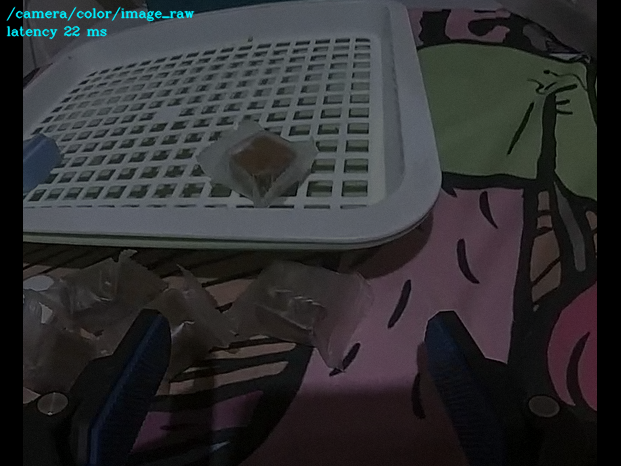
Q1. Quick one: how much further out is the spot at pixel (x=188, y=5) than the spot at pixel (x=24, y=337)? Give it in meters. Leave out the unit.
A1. 0.324

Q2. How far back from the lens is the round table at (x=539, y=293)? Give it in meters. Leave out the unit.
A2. 0.151

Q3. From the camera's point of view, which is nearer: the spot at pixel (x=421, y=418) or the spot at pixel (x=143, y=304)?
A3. spot at pixel (x=421, y=418)

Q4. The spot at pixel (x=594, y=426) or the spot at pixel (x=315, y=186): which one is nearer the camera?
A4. spot at pixel (x=594, y=426)

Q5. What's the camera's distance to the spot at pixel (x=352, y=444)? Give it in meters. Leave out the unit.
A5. 0.127

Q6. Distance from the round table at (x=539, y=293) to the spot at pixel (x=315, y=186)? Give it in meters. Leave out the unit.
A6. 0.108

